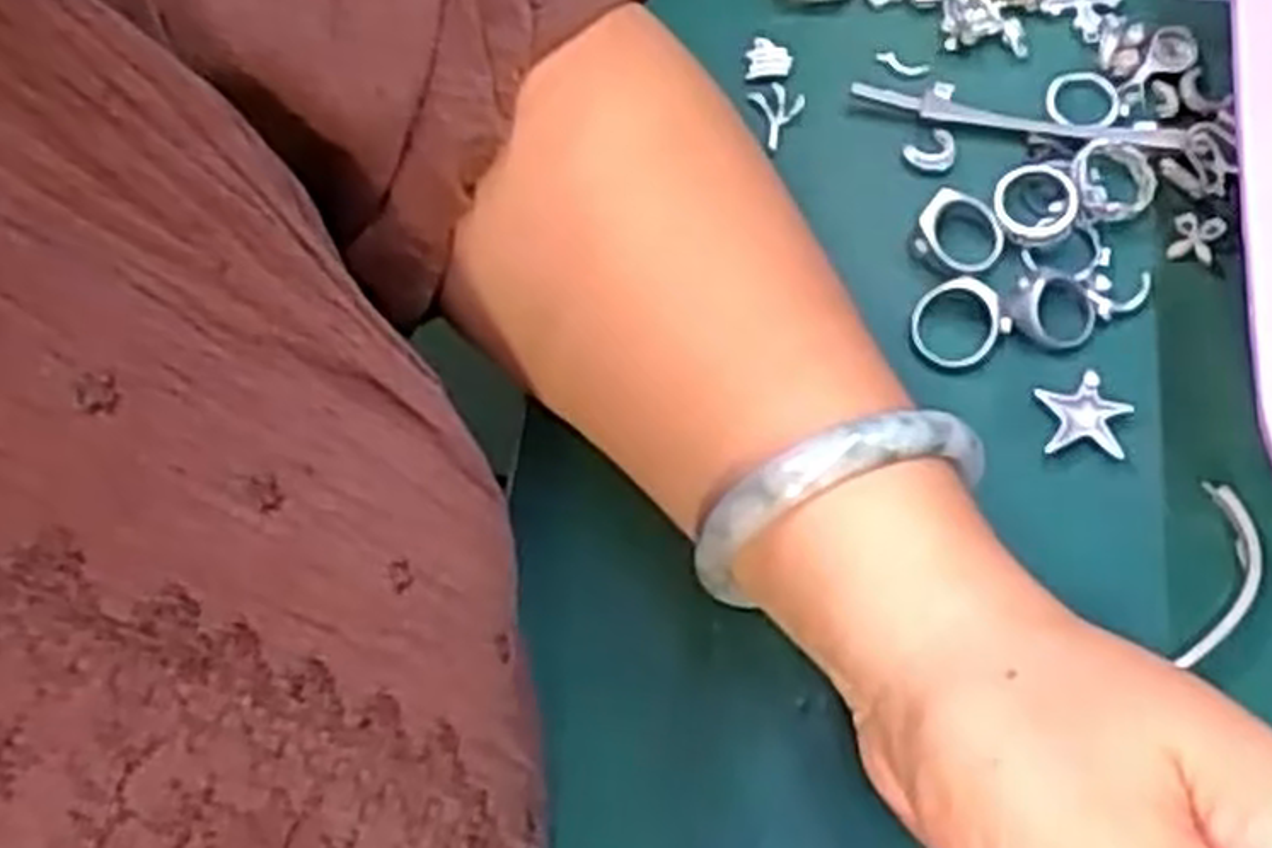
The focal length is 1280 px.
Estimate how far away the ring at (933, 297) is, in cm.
35.0
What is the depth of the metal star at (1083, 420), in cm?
33.7
